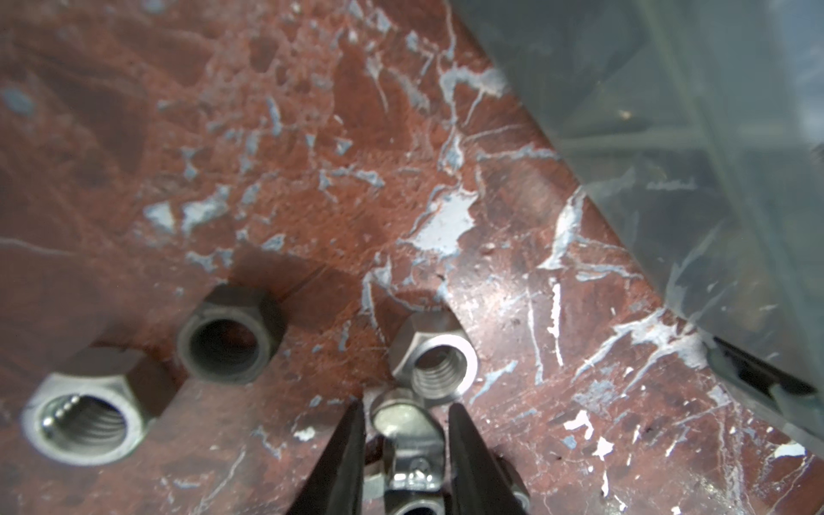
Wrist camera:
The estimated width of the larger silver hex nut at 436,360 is 3 cm.
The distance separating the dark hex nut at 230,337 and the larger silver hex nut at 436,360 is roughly 6 cm.
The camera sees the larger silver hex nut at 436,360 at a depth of 9 cm.
